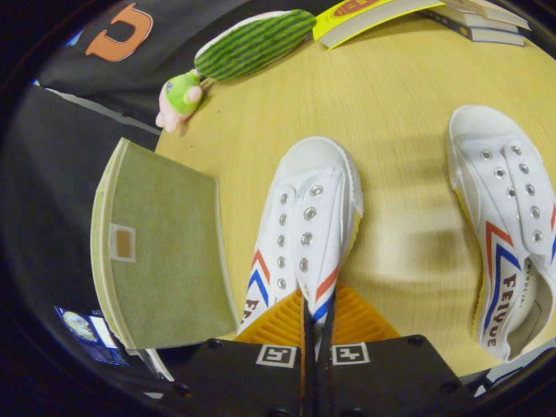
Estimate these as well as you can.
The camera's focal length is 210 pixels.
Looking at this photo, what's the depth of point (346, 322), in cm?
8.9 cm
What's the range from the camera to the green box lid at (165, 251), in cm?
21.9 cm
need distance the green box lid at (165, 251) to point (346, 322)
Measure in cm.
21.1 cm
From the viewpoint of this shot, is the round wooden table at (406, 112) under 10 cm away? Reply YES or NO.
NO
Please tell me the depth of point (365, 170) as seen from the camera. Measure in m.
0.192 m
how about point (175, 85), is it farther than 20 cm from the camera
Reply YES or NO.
YES
